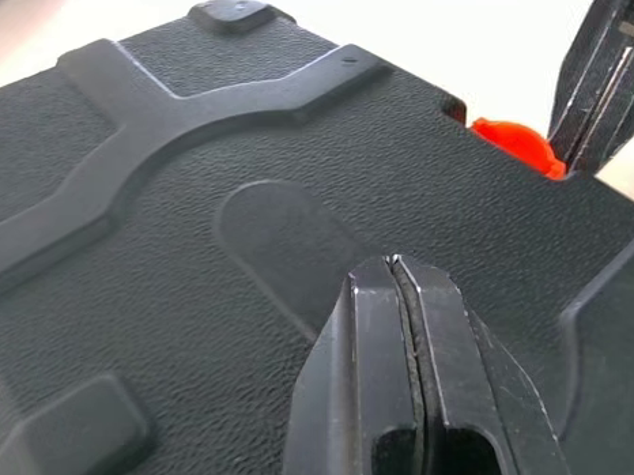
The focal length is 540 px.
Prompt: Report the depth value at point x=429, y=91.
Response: Around 16.4 cm

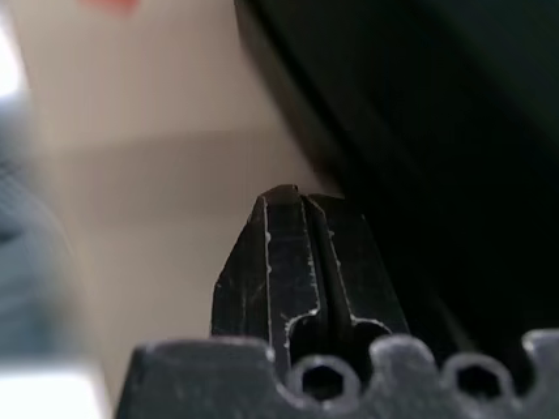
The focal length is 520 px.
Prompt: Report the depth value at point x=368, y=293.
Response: Around 6.4 cm

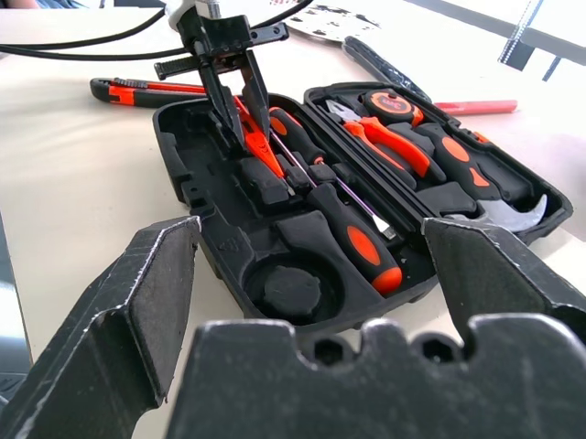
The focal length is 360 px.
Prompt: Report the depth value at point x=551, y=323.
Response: Around 4.9 cm

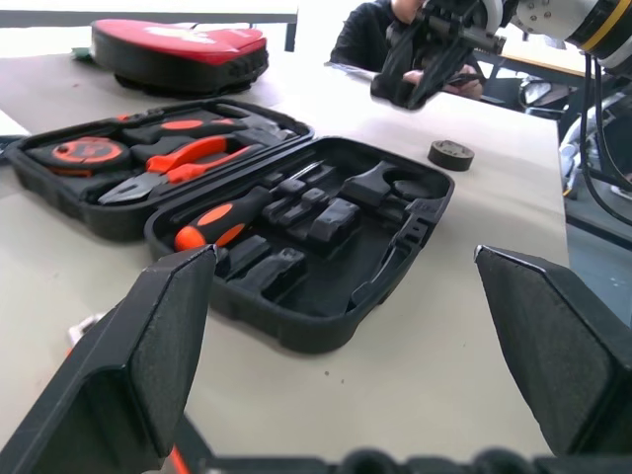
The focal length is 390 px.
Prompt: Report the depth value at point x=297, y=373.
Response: Around 18.3 cm

